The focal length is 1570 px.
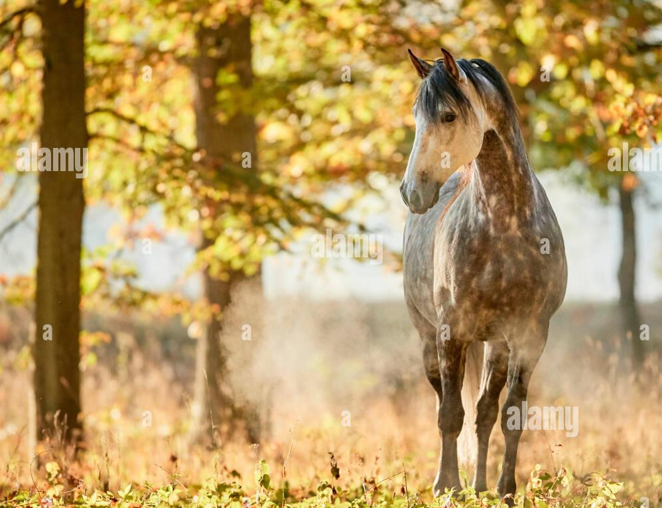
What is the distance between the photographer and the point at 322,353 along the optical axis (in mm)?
34818

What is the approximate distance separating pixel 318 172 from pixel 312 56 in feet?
9.62

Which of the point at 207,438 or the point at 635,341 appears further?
the point at 635,341

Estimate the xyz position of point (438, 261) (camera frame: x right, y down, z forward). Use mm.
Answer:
(757, 54, 11087)

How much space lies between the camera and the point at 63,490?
11.3 meters

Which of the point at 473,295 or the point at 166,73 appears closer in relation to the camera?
the point at 473,295

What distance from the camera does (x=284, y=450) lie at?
52.8 feet

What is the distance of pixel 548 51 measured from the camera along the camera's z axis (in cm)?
1967

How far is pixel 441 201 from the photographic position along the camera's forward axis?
12585 mm

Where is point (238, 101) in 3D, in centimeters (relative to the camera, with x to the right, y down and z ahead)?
(-106, -175, 1810)

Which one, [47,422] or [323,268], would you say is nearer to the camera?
[47,422]

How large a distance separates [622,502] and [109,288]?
31.2 ft

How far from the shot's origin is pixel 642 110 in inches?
527

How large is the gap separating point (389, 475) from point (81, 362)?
5.84 metres

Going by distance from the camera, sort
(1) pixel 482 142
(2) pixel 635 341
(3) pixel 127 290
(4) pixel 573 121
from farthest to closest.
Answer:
(2) pixel 635 341, (4) pixel 573 121, (3) pixel 127 290, (1) pixel 482 142

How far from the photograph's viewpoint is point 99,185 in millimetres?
21973

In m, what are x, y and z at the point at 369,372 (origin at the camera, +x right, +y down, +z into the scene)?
(0.84, 2.58, 34.11)

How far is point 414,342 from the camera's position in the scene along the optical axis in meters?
25.4

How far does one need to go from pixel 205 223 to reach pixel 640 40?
21.1 feet

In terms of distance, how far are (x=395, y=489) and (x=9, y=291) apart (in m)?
7.43

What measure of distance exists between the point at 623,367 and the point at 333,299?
19142mm

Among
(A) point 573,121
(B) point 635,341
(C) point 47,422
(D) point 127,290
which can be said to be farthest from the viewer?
(B) point 635,341

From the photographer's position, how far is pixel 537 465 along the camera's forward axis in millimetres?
10053
